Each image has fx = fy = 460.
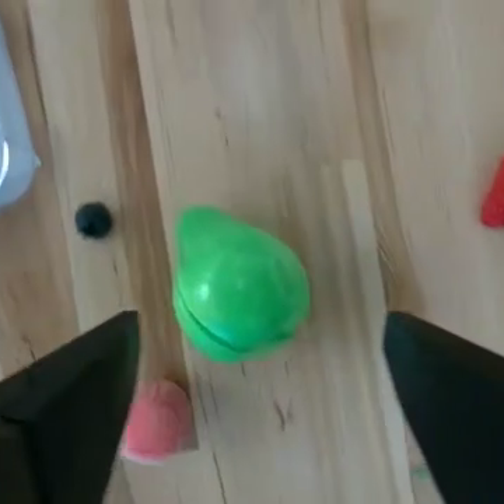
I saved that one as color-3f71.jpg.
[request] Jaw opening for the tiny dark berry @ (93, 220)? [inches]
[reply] 0.6
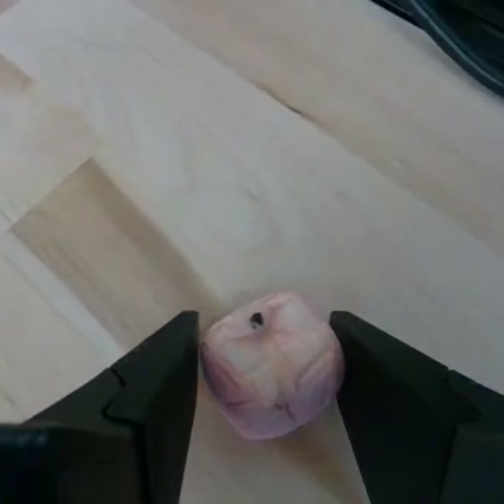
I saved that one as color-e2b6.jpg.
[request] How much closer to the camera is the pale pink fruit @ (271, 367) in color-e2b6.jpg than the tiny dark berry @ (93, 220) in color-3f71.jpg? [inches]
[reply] 3.9
